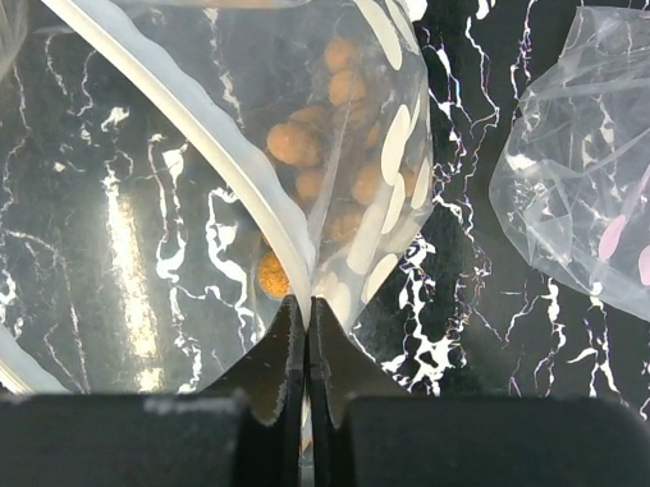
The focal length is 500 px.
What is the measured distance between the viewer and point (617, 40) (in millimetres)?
301

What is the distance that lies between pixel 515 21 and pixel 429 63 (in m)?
0.063

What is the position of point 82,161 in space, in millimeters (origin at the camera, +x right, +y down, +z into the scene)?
(-168, -57, 342)

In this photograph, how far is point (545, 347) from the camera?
0.392 m

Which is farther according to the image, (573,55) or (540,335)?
(540,335)

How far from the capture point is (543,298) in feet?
1.254

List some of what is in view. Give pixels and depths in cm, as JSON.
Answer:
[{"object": "spare bag", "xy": [628, 187], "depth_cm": 27.1}]

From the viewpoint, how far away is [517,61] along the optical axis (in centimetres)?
34.8

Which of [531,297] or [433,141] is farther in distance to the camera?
[531,297]

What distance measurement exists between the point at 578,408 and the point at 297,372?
64mm

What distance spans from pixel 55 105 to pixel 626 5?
389mm

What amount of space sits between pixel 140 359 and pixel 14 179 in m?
0.158

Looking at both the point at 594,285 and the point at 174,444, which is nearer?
the point at 174,444

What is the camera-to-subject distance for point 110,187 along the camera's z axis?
0.346m

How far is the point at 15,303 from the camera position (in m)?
0.363

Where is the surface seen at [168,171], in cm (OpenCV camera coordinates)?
(-10.9, -5.0, 34.6)

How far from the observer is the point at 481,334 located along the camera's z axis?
387 mm

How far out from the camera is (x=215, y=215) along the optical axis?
0.355 metres
